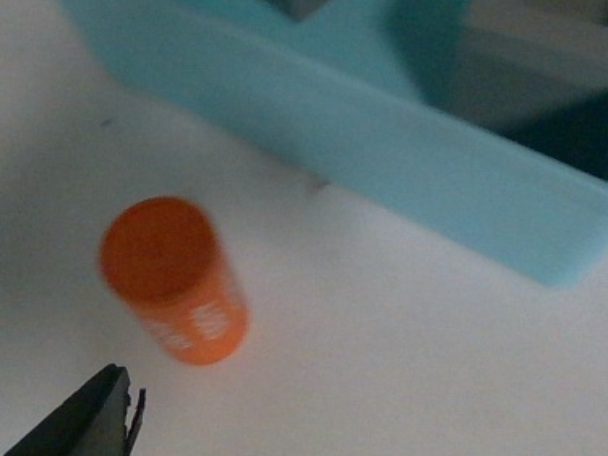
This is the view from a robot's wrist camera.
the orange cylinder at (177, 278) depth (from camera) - 9.3 inches
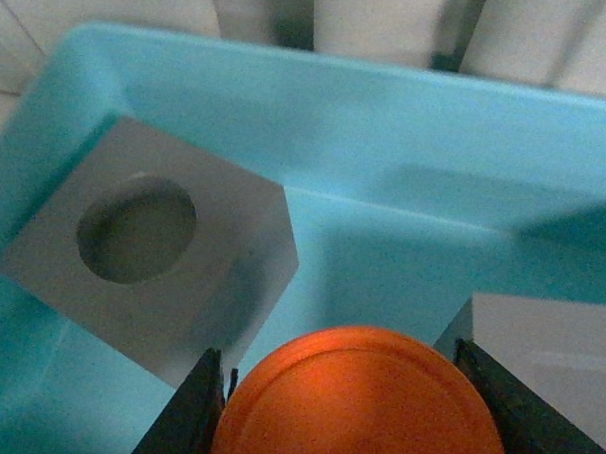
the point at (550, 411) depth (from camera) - 3.1 inches
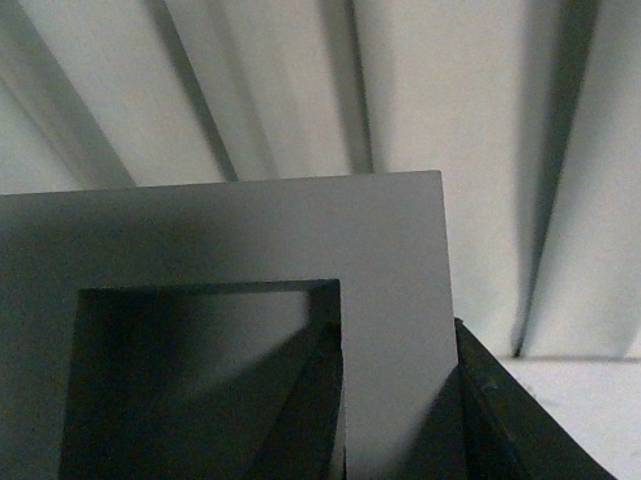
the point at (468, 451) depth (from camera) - 3.4 inches
